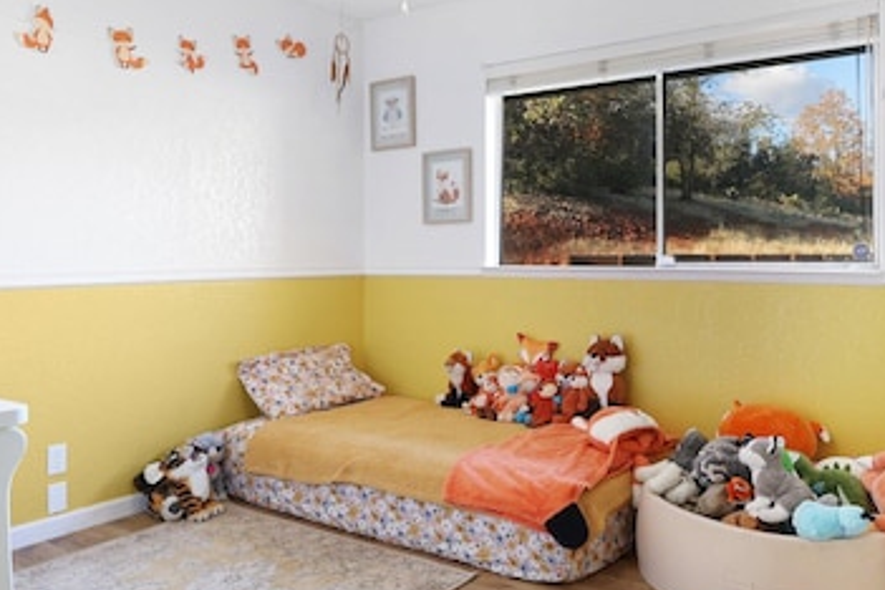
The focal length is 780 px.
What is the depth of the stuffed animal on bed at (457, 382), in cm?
380.3
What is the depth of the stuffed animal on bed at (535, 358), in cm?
359.8
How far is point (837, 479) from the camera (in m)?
2.51
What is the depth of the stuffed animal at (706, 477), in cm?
262.9
